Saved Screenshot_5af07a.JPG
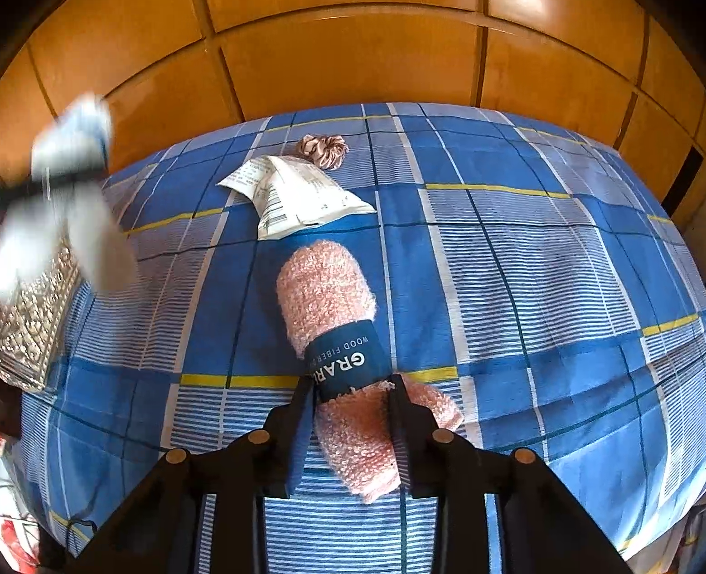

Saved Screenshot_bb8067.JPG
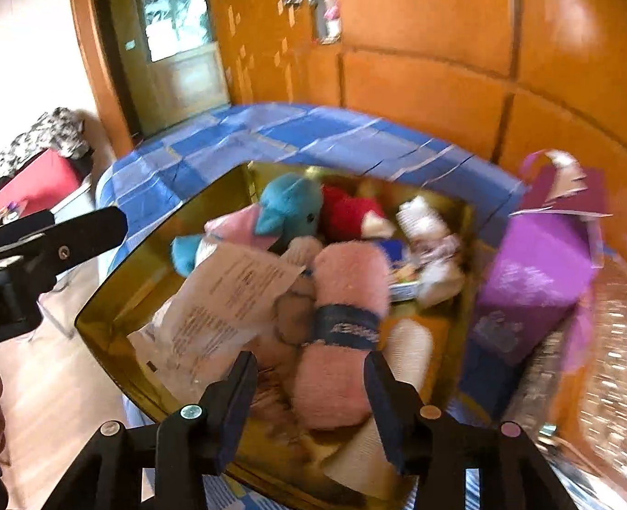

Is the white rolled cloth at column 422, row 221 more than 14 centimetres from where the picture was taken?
yes
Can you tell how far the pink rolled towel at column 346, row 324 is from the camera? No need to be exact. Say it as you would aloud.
seventeen centimetres
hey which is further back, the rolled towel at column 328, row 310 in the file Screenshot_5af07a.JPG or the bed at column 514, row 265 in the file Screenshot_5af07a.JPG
the bed
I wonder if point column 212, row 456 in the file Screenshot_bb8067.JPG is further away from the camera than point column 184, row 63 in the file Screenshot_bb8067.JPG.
no
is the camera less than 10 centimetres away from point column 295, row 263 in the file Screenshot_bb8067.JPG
no
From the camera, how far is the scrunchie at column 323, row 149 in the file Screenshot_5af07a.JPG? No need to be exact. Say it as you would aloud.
twenty-two centimetres
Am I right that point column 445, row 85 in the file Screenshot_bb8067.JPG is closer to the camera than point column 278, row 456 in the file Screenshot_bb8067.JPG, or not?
no
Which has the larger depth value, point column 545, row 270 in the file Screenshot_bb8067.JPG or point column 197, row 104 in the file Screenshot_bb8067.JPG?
point column 197, row 104 in the file Screenshot_bb8067.JPG
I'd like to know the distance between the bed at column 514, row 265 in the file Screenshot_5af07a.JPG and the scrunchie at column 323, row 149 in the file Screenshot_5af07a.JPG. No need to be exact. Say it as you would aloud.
eighteen centimetres
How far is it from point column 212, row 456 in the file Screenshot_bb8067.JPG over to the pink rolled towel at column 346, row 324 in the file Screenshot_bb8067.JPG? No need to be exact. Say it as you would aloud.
twelve centimetres
